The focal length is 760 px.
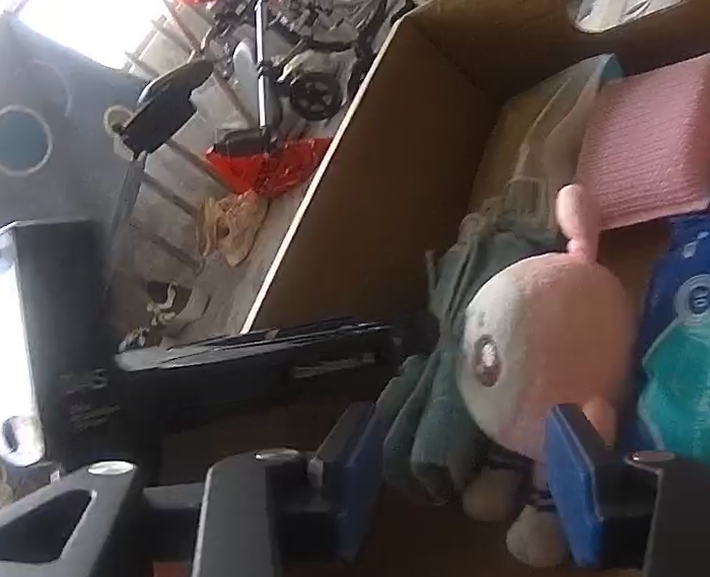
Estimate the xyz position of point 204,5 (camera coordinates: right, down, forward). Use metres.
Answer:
(-0.545, -0.971, 2.490)

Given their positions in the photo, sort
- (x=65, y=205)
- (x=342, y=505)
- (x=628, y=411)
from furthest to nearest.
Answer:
1. (x=65, y=205)
2. (x=628, y=411)
3. (x=342, y=505)

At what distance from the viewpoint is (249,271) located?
2288 mm

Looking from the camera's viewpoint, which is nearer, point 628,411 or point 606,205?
point 628,411

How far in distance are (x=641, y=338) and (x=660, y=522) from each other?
23.3 cm

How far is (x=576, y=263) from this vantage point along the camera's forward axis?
32.3 centimetres

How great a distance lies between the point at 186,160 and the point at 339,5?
83.4cm

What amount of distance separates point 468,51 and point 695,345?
1.014 feet

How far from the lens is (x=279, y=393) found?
0.314m

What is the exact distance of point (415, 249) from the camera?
470mm

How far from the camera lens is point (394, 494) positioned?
0.380 meters

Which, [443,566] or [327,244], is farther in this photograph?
[327,244]

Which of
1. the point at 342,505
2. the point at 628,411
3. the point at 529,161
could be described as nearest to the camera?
the point at 342,505

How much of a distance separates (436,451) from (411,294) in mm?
137

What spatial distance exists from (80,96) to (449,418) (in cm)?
262.3

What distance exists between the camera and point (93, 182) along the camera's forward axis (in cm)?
261.9

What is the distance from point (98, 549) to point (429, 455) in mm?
282

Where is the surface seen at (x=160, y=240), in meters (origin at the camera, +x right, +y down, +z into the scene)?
(-0.711, -0.168, 2.711)

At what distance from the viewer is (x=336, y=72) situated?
226.0cm

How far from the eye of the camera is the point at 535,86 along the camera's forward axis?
0.502 m

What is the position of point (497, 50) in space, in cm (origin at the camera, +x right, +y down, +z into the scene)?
(9.5, -16.3, 49.5)

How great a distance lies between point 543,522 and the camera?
29.9cm

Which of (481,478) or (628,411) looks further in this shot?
(481,478)
